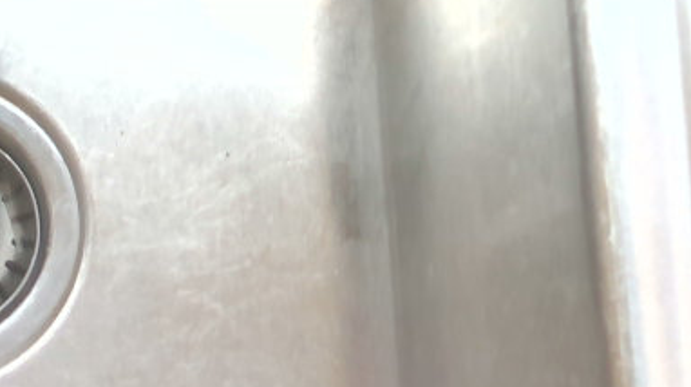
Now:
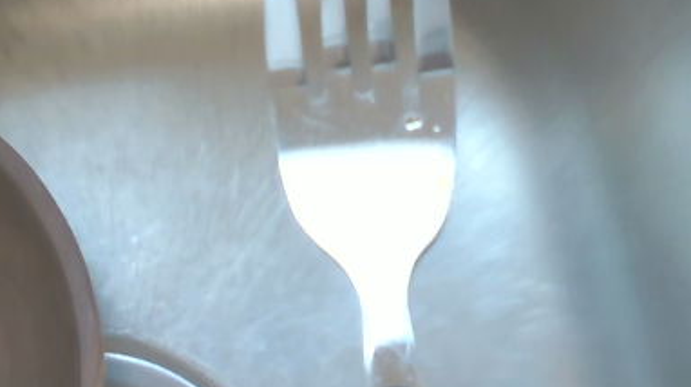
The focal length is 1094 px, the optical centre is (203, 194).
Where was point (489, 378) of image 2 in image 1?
[269, 133]
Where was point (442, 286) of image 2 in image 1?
[242, 54]
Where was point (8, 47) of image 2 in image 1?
out of view
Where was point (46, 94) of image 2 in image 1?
out of view
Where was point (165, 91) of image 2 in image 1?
out of view
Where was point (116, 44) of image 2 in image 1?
out of view
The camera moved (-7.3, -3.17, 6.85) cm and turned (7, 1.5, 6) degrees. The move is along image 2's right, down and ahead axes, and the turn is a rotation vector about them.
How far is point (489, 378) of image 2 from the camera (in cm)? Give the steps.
Match in image 1: (269, 133)
Lens distortion: small
Corrected for the turn = (269, 133) rotated by (-7, -1.5, -6) degrees = (241, 262)
Parallax in x = 241 - 489 = -248 px
Pixels from centre = 241 - 203 = 38 px
Depth = (focal length × move right - pixels from centre × move ahead) / parallax = (1094 × (-7.3) - 38 × 6.85) / (-248) = (-7986.2 - 260.3) / (-248) = -8246.5 / (-248) = 33.3 cm
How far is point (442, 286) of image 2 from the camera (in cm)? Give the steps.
Match in image 1: (242, 54)
Lens distortion: small
Corrected for the turn = (242, 54) rotated by (-7, -1.5, -6) degrees = (205, 186)
Parallax in x = 205 - 442 = -237 px
Pixels from centre = 205 - 203 = 2 px
Depth = (focal length × move right - pixels from centre × move ahead) / parallax = (1094 × (-7.3) - 2 × 6.85) / (-237) = (-7986.2 - 13.7) / (-237) = -7999.9 / (-237) = 33.8 cm
